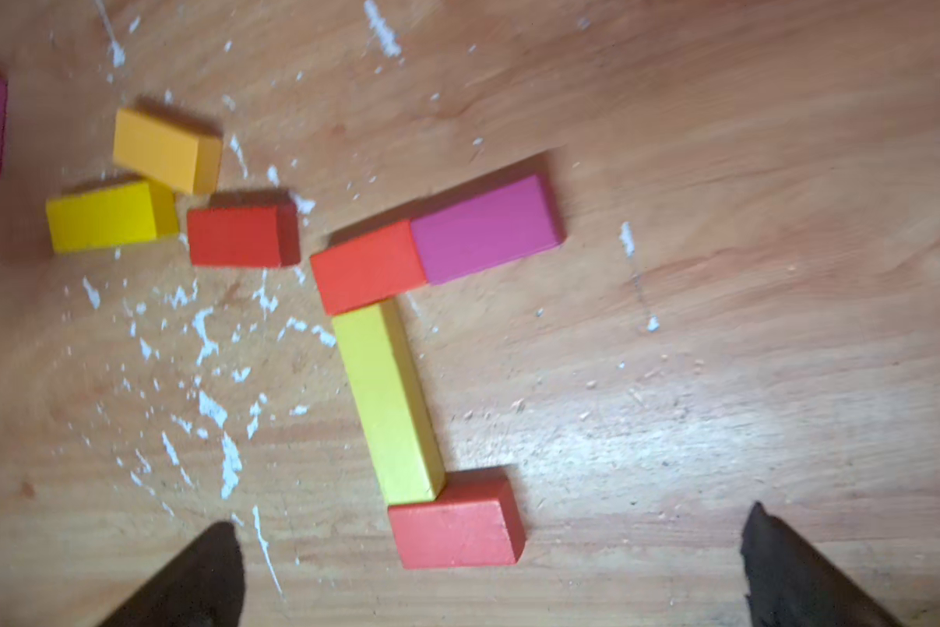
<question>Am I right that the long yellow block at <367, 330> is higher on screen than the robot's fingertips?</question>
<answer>Yes.</answer>
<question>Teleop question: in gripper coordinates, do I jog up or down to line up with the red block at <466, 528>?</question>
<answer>In gripper coordinates, pointing straight at the red block at <466, 528> requires the gripper to move down.</answer>
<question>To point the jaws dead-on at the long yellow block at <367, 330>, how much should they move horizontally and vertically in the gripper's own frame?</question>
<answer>You'd move 6.2 centimetres to the left and 5.3 centimetres down.</answer>
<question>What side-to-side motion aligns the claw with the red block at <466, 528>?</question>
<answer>Approximately 1.5 centimetres to the left.</answer>
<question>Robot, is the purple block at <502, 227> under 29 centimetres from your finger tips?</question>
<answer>Yes.</answer>
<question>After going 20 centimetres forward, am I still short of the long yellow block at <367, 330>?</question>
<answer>No.</answer>
